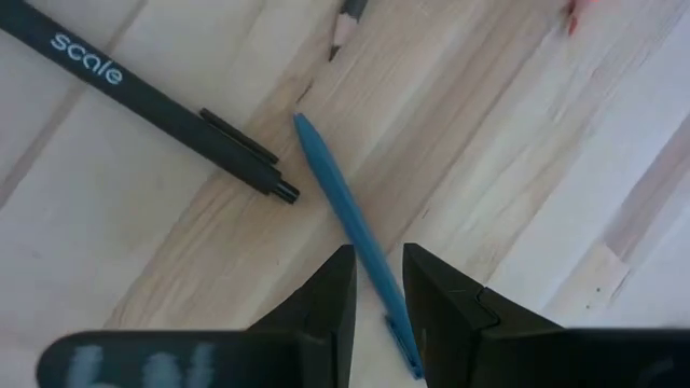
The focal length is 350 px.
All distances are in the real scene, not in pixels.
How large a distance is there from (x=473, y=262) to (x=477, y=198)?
0.101 feet

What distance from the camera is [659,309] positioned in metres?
0.214

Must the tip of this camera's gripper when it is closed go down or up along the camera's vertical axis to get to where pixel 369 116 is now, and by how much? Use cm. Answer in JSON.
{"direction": "up", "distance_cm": 4.8}

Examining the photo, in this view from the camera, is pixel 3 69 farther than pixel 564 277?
No

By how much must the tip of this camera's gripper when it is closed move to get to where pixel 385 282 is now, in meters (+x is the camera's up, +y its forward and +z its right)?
(-0.018, 0.038, 0.006)

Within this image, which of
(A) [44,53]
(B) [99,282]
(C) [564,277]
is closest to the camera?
(A) [44,53]

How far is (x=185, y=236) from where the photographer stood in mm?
124

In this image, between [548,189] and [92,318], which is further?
[548,189]

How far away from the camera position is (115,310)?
4.81 inches

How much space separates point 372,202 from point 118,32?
0.102 metres

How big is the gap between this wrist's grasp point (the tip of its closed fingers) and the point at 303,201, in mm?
40

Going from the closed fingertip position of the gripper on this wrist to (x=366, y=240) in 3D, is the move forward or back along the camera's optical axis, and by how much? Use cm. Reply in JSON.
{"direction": "forward", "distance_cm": 3.0}

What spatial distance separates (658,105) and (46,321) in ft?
0.921

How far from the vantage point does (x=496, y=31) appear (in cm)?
14.1

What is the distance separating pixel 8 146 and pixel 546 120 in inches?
7.89

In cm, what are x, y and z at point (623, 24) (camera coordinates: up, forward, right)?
(7.8, 15.9, 12.7)

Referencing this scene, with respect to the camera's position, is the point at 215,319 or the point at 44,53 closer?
the point at 44,53

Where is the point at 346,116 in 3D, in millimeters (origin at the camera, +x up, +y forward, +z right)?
(29, 131, 0)

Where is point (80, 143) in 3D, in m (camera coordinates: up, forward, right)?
(0.016, 0.108, -0.084)

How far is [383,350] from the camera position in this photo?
16.0cm

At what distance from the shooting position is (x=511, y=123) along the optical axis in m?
0.153

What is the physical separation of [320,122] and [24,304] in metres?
0.116

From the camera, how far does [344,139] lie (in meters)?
0.133

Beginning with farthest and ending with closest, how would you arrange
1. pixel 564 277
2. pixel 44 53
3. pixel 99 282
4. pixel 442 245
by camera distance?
1. pixel 564 277
2. pixel 442 245
3. pixel 99 282
4. pixel 44 53

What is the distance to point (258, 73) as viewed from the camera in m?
0.119

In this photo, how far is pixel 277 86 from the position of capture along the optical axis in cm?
12.2

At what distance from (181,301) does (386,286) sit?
80 mm
